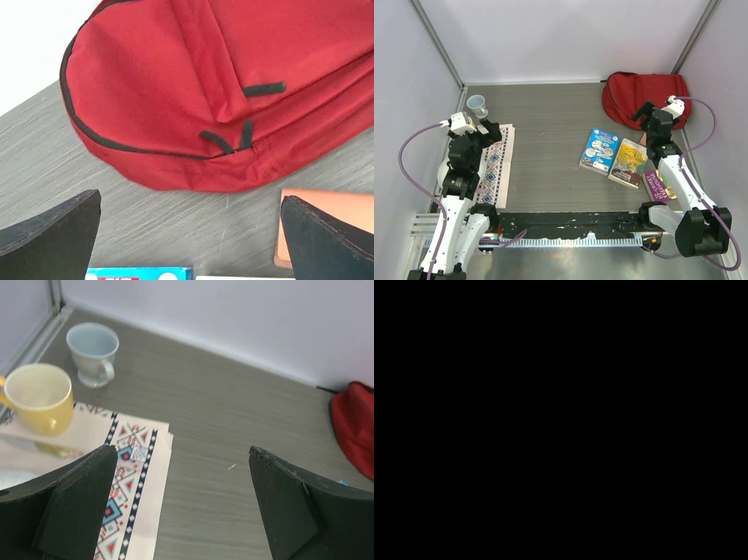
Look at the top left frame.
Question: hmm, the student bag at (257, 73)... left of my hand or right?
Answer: My answer: right.

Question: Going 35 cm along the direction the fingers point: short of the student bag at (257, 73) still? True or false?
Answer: False.

